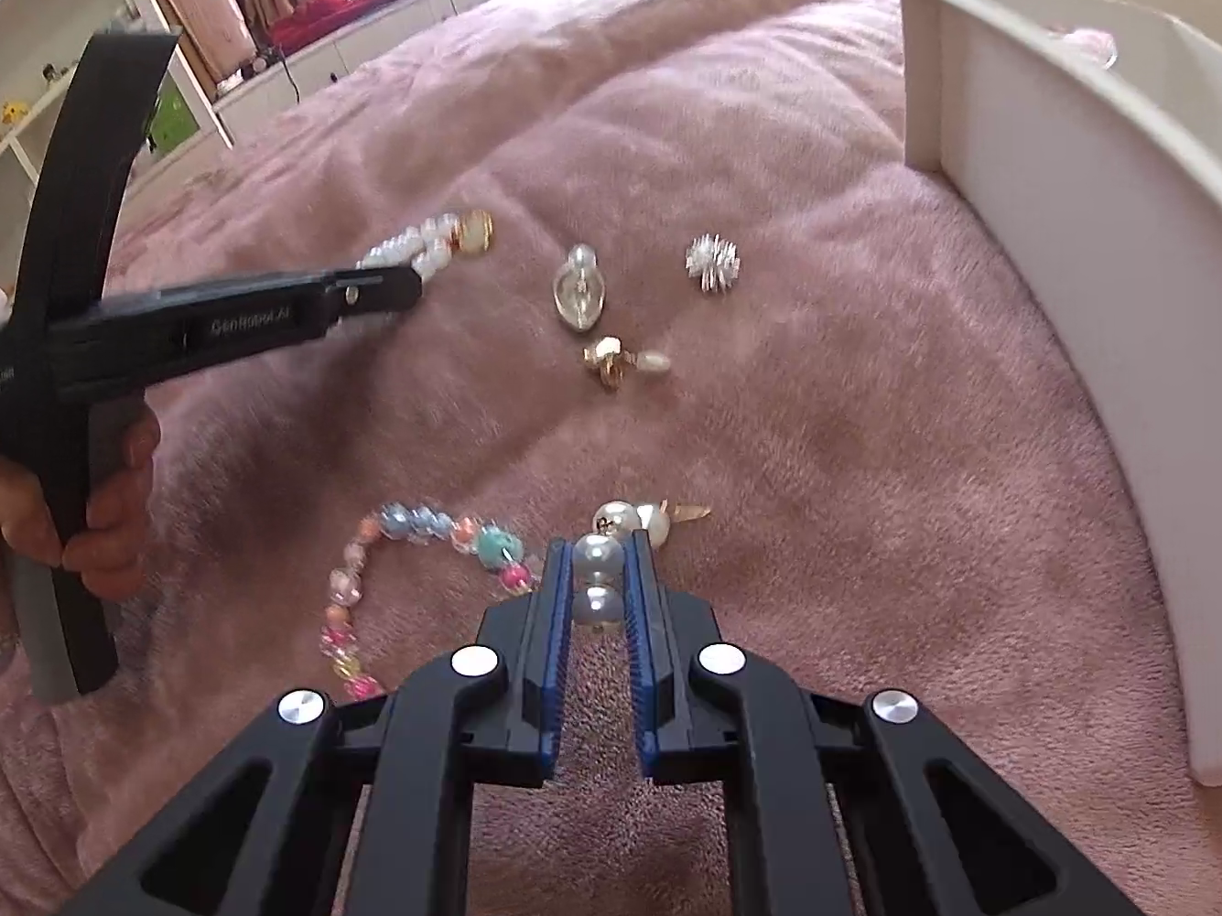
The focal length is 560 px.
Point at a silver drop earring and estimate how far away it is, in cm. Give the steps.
Location: (577, 285)
Edges: (575, 245), (583, 333)
Apparent size = sqrt((583 - 575)^2 + (333 - 245)^2) = 88 px
Physical size ≈ 3.1 cm
Distance = focal length * physical size / apparent size = 560 * 3.1 / 88 = 19.7 cm
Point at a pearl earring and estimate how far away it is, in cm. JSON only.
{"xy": [598, 556], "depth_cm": 11.8}
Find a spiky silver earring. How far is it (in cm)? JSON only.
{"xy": [713, 261], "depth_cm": 19.6}
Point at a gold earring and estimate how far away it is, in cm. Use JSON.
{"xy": [619, 360], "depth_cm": 18.9}
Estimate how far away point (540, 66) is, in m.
0.330
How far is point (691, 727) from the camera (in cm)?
6.9
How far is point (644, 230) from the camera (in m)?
0.214
